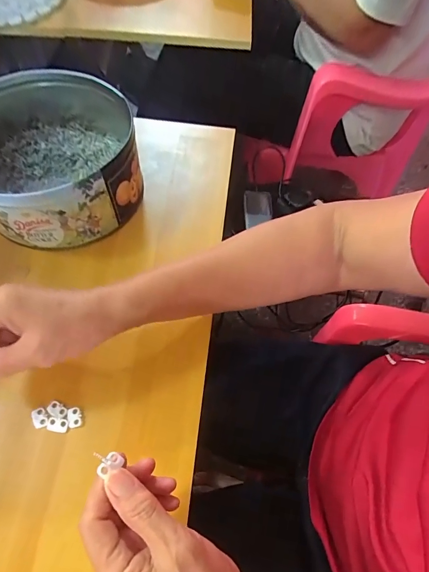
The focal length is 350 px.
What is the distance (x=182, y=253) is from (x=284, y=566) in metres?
0.403

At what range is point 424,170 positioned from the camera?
1.315 meters

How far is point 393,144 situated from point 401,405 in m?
0.655

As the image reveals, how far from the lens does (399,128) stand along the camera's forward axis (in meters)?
0.793

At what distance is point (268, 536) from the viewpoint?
0.387 m

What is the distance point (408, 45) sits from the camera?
0.695m

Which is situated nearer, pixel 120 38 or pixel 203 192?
pixel 203 192

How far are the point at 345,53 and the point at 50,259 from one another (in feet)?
2.137

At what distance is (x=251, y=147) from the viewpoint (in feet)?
2.895

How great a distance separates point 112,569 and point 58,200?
0.326 meters

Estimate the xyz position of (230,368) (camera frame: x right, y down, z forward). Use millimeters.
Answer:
(24, 127, 487)

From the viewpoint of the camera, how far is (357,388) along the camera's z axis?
0.418 meters

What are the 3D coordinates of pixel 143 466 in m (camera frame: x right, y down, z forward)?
(-0.051, 0.134, 0.230)

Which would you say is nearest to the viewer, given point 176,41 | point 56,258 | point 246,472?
point 56,258

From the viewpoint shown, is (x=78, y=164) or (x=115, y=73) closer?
(x=78, y=164)

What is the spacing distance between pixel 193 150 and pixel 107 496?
43.8 centimetres

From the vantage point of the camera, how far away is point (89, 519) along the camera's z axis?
0.189 meters

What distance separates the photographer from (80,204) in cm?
38.5

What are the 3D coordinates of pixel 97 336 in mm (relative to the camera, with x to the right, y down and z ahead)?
(-95, 47, 283)

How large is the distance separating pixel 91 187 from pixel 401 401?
38.4 centimetres

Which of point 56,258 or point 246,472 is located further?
point 246,472

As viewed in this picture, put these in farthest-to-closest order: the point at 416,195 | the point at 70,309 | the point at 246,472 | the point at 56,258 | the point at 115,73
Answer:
the point at 115,73 → the point at 246,472 → the point at 56,258 → the point at 416,195 → the point at 70,309

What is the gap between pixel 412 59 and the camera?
71.9 centimetres
